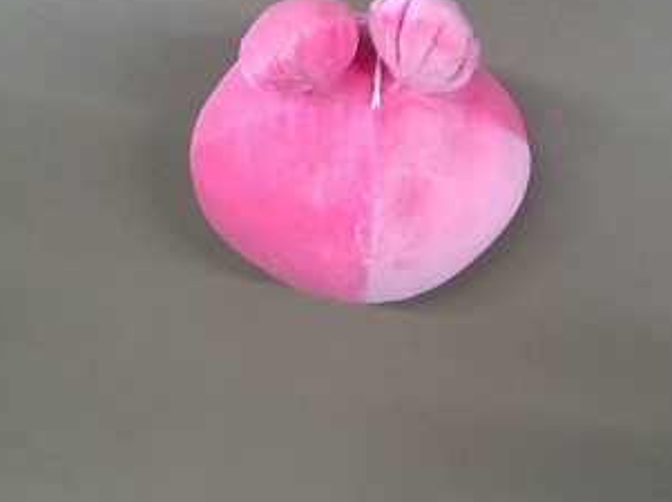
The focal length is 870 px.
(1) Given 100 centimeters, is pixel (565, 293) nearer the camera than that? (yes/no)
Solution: yes
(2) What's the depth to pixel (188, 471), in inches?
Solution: 23.8 inches
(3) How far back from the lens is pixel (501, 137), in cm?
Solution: 45.4 centimeters
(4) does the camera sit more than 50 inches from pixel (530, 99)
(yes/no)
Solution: no
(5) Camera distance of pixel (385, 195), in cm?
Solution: 42.8 centimeters
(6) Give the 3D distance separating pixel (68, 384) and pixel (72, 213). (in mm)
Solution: 117 millimeters
